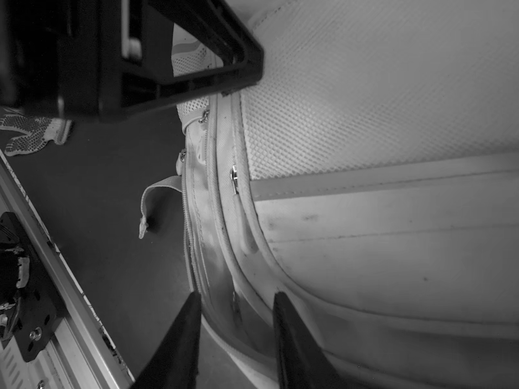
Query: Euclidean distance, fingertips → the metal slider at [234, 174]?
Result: 6.3 centimetres
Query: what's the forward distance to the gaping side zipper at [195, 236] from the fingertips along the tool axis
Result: 5.2 centimetres
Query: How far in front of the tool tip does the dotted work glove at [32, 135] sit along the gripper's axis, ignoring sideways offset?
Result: 29.0 centimetres
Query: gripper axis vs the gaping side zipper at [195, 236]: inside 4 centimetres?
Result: Yes
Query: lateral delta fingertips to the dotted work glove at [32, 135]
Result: 33.1 centimetres to the left
